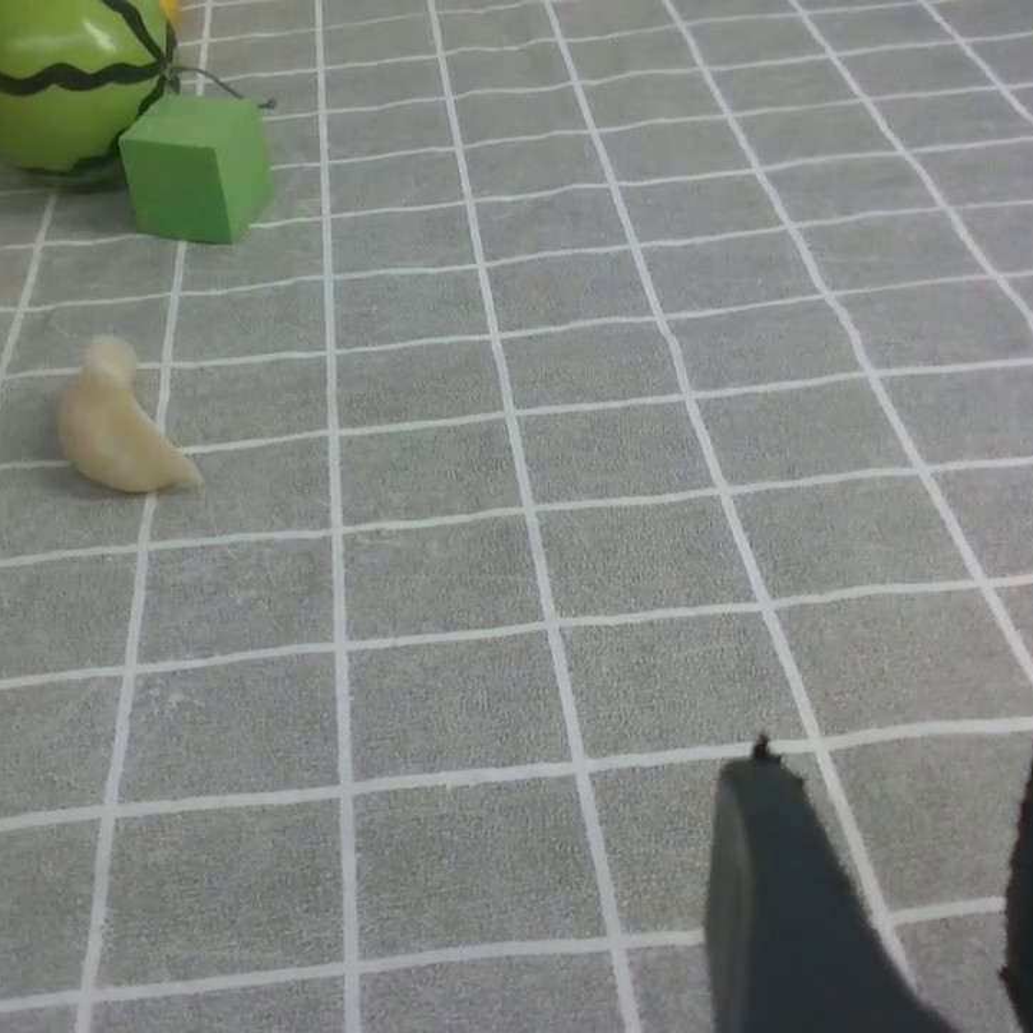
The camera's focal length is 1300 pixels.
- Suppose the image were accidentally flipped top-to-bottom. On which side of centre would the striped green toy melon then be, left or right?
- Left.
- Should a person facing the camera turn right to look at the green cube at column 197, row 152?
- Yes.
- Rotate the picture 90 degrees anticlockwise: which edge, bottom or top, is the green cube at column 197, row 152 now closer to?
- Bottom.
